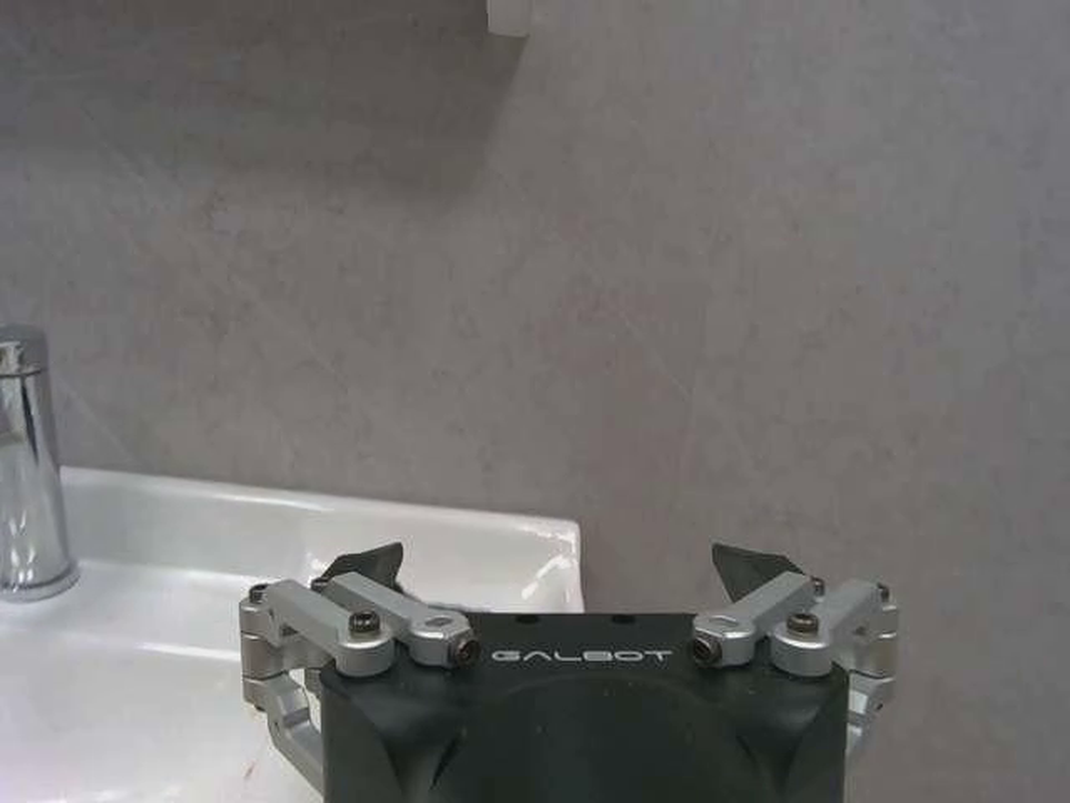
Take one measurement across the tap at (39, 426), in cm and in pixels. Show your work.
Physical span ≈ 19.3 cm
Endpoints: (39, 330), (39, 598)
Span in the image = 598 - 330 = 268 px
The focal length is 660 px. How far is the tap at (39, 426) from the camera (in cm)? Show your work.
Depth = focal length * physical span / span in the image = 660 * 19.3 / 268 = 47.5 cm
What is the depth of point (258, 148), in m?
0.479
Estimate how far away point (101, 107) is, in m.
0.469
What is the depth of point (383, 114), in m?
0.476
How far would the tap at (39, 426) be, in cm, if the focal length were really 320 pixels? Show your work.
Depth = focal length * physical span / span in the image = 320 * 19.3 / 268 = 23.0 cm
